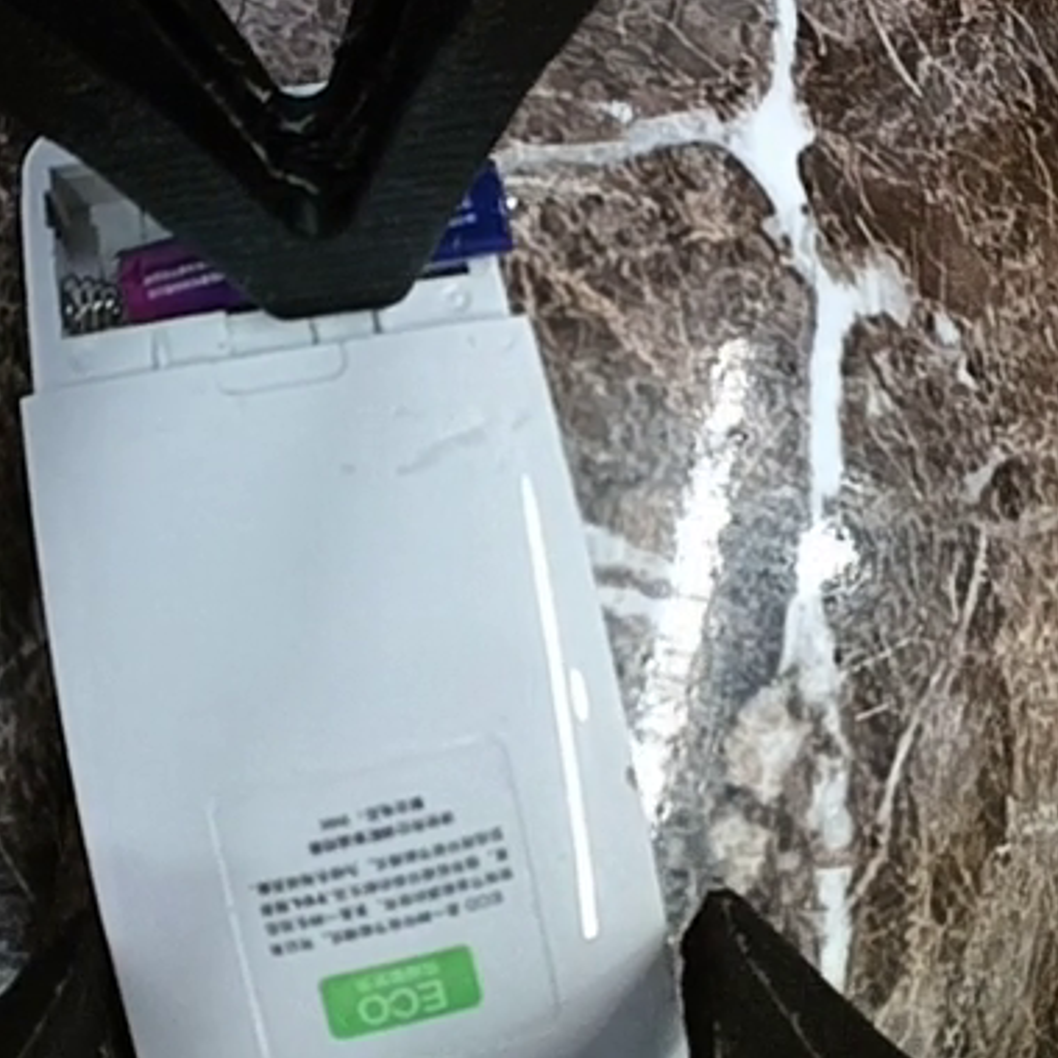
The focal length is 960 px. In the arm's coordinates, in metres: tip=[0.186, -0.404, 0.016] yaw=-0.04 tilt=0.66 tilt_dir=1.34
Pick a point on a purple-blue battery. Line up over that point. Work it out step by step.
Purple-blue battery: at (168, 279)
Spot straight below the gripper: (417, 949)
Offset right in the picture ≈ -0.026 m
Offset up in the picture ≈ 0.071 m
Picture right, in the arm's axes = (cos(yaw), sin(yaw)) = (cos(-0.04), sin(-0.04)) = (0.999, -0.040)
Picture up, in the arm's axes = (-sin(yaw), cos(yaw)) = (0.040, 0.999)
Move = offset right × picture right + offset up × picture up = -0.026 × (0.999, -0.040) + 0.071 × (0.040, 0.999) = (-0.023, 0.072) m
Target = tip + move = (0.186, -0.404) + (-0.023, 0.072) = (0.163, -0.332) m
Length of the move = √((-0.023)² + 0.072²) = 0.076 m
Already lined up (within 0.02 m)? 0.076 ≥ 0.02, so no
